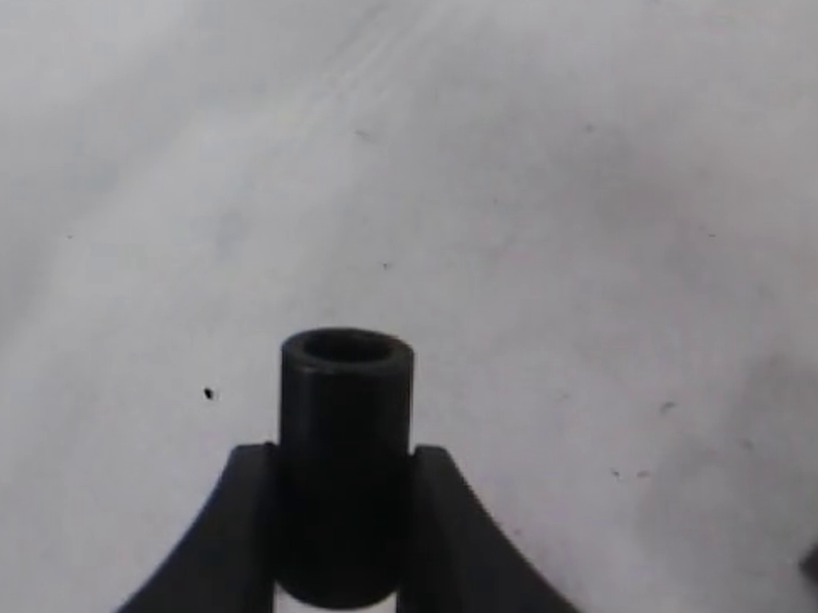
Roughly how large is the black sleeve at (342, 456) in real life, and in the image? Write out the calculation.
Actual size ≈ 3.9 cm
Edges: (334, 609), (349, 329)
Size in pixels = sqrt((349 - 334)^2 + (609 - 329)^2) = 280 px
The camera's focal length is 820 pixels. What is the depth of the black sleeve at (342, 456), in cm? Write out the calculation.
Distance from the camera = focal length * actual size / size in pixels = 820 * 3.9 / 280 = 11.4 cm
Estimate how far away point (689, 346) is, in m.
0.181
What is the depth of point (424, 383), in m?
0.209
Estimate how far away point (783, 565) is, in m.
0.162
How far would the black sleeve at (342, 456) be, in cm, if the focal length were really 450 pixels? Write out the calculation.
Distance from the camera = focal length * actual size / size in pixels = 450 * 3.9 / 280 = 6.3 cm
